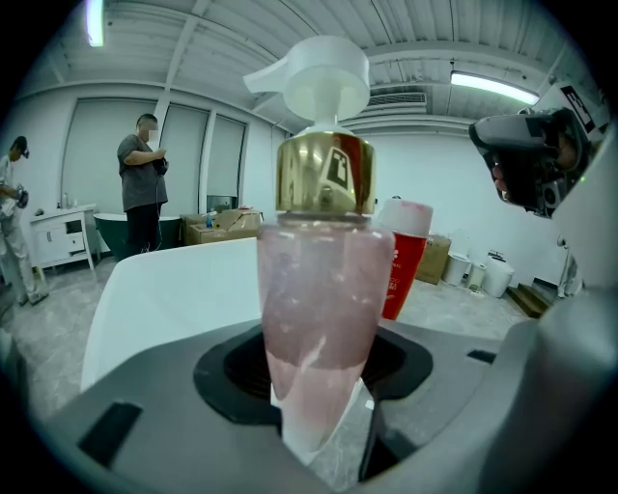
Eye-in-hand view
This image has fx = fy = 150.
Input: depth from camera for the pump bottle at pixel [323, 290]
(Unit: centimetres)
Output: ~5.8 centimetres
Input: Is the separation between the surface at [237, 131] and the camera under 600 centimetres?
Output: Yes
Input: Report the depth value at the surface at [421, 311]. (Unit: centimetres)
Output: ~117.1 centimetres
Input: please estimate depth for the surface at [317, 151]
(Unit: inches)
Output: ~2.3 inches
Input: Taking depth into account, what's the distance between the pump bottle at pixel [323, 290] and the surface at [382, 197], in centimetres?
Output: ~323.1 centimetres
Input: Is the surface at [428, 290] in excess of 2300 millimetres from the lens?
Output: No
